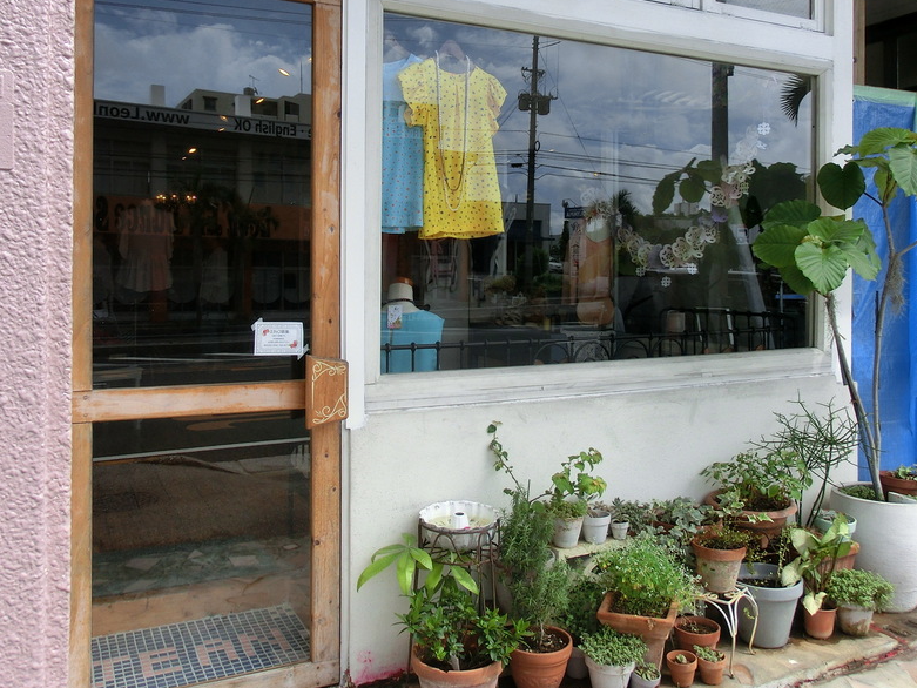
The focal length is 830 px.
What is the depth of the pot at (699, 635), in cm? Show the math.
Edge pixels: (672, 634), (720, 634)
True size ~ 15.6 cm
Size in the image = 720 - 672 = 48 px
Depth = focal length * true size / size in the image = 830 * 15.6 / 48 = 269.8 cm
